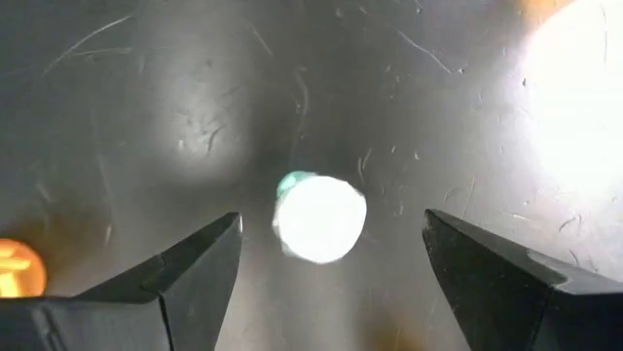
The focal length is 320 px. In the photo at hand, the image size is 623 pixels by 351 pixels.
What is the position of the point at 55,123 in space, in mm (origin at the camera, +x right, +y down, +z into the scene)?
(-116, -24, 145)

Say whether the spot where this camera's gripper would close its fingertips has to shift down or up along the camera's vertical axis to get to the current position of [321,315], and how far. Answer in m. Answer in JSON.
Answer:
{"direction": "down", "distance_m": 0.058}

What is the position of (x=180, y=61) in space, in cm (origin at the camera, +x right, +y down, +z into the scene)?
(-6.1, -5.4, 15.1)

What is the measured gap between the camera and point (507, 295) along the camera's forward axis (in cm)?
6.9

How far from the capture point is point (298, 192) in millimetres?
103

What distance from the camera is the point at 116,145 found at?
150 mm

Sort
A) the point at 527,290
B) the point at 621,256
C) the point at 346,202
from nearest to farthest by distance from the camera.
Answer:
1. the point at 527,290
2. the point at 346,202
3. the point at 621,256

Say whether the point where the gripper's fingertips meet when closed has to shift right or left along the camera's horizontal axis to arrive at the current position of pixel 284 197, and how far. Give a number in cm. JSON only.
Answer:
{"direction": "left", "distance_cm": 1.8}

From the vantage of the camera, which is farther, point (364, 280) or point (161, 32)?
point (364, 280)

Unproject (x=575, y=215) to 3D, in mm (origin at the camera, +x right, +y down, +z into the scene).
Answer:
(164, 26, 194)

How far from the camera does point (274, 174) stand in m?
0.16

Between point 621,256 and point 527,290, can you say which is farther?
point 621,256

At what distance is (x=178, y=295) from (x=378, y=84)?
14.1cm

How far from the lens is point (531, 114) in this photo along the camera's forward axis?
184 mm

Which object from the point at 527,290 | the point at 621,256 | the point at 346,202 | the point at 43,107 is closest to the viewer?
the point at 527,290

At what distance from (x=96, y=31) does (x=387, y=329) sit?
0.21 metres

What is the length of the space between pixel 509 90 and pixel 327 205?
0.14m

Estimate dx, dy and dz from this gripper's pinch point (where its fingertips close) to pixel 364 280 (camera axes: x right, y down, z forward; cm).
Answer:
(2.0, 4.0, 6.6)

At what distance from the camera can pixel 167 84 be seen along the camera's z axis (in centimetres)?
15.1

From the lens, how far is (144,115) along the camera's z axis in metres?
0.15

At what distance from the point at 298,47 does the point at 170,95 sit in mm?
67

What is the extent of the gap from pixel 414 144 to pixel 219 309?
0.13 m

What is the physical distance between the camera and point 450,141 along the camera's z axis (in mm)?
177

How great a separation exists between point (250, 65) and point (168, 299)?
124 millimetres

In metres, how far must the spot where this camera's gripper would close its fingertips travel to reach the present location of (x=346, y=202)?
0.01

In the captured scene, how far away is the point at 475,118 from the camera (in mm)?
178
